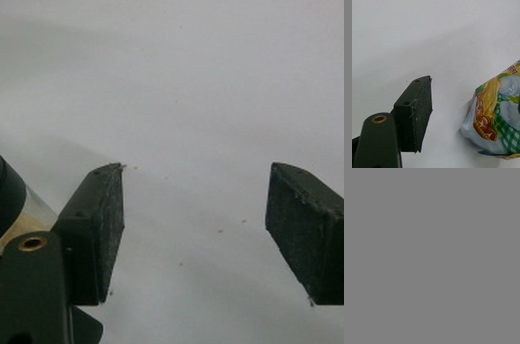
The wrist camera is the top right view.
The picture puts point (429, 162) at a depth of 17.3 cm.
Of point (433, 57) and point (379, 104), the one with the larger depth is point (433, 57).
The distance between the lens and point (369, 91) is 19.0 cm.
